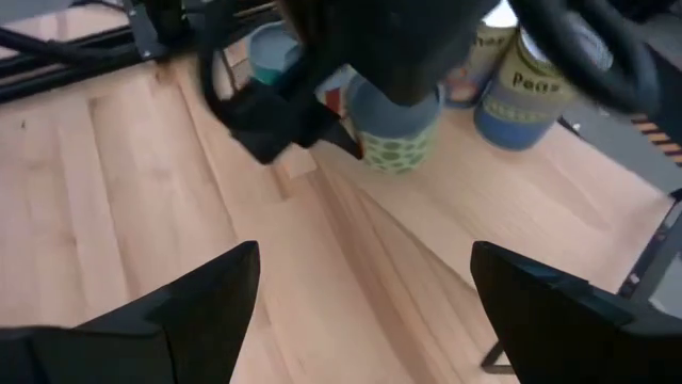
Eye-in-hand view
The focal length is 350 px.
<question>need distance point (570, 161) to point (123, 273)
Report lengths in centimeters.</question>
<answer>50.7 centimeters</answer>
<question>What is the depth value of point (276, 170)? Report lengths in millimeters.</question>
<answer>484 millimeters</answer>
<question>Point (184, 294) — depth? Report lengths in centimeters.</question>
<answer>6.8 centimeters</answer>
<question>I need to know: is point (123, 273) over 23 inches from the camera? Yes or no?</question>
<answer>no</answer>
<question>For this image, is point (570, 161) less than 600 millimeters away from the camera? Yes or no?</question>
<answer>yes</answer>
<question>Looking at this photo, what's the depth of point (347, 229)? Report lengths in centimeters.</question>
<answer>44.7 centimeters</answer>
